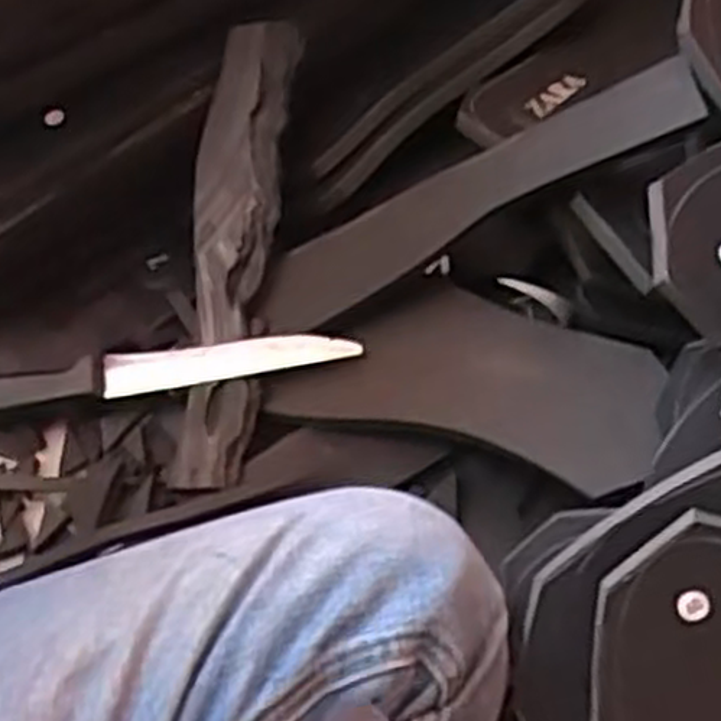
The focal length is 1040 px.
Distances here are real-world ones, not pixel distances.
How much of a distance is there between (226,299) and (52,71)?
0.514 feet

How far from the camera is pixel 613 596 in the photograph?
0.395 m

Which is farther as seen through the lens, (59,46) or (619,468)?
(59,46)

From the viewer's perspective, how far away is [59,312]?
0.607 m

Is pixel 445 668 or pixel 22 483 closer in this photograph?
pixel 445 668

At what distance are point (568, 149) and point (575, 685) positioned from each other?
0.240 metres

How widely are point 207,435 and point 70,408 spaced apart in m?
0.086

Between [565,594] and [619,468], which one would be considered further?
[619,468]

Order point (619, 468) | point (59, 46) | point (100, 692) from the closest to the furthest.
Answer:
point (100, 692) → point (619, 468) → point (59, 46)

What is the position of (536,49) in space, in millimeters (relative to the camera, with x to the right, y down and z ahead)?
(101, -180, 592)

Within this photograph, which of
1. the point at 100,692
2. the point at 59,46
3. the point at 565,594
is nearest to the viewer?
the point at 100,692

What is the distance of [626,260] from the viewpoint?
19.45 inches

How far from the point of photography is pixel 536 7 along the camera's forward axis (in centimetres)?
59.2

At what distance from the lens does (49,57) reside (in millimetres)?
545

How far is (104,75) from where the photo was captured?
1.878 ft

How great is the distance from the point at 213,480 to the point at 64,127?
0.705 ft

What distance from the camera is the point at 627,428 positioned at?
48.0 cm

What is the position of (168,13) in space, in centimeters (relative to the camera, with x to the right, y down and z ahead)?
(-10.9, -19.7, 57.3)

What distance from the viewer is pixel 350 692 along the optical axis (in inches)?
14.73

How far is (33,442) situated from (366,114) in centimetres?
26.6

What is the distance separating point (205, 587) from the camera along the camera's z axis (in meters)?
0.395

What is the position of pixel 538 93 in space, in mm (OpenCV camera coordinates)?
(99, -150, 575)
